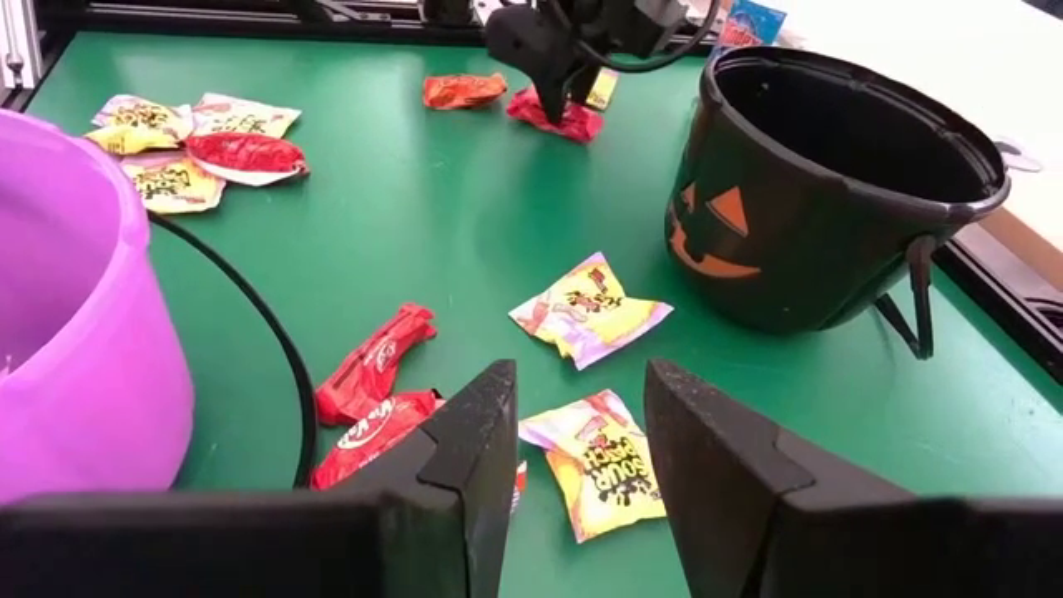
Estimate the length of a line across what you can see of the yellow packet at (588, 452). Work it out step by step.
Real size ≈ 6.8 cm
Opposite edges: (570, 404), (616, 527)
Size in pixels = sqrt((616 - 570)^2 + (527 - 404)^2) = 131 px
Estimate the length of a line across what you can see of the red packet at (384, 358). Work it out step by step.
Real size ≈ 8.7 cm
Opposite edges: (322, 421), (431, 312)
Size in pixels = sqrt((431 - 322)^2 + (421 - 312)^2) = 154 px
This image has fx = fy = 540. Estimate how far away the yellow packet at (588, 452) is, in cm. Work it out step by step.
Depth = focal length * real size / size in pixels = 540 * 6.8 / 131 = 28.0 cm
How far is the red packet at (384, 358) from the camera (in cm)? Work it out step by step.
Depth = focal length * real size / size in pixels = 540 * 8.7 / 154 = 30.5 cm
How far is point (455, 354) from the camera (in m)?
0.323
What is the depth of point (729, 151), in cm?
29.6
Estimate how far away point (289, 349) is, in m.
0.285
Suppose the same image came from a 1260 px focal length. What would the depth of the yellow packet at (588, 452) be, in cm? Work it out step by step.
Depth = focal length * real size / size in pixels = 1260 * 6.8 / 131 = 65.4 cm
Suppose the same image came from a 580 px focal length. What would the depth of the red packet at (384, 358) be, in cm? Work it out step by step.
Depth = focal length * real size / size in pixels = 580 * 8.7 / 154 = 32.8 cm
